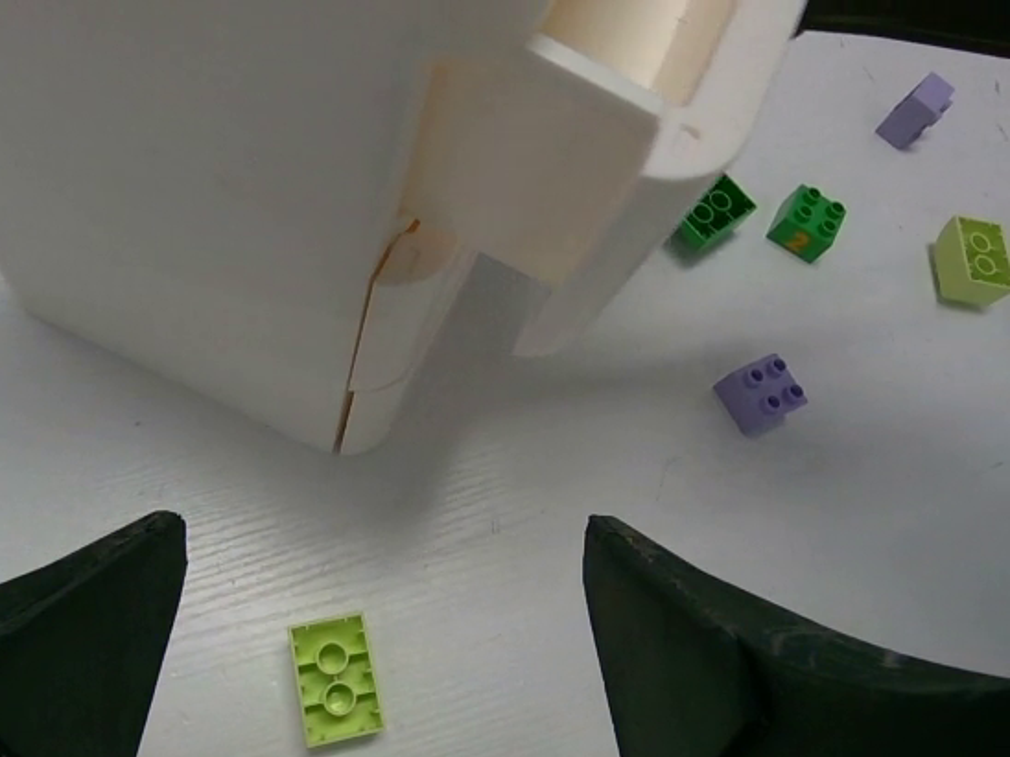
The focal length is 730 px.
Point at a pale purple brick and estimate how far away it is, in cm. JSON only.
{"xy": [758, 395], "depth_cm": 37.3}
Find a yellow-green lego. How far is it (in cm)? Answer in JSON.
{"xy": [970, 258], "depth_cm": 43.5}
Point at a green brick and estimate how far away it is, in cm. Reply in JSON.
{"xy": [332, 649], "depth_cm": 29.8}
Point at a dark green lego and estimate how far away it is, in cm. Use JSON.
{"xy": [725, 203], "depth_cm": 41.1}
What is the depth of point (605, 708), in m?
0.325
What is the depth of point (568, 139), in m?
0.151
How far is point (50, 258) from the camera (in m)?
0.271
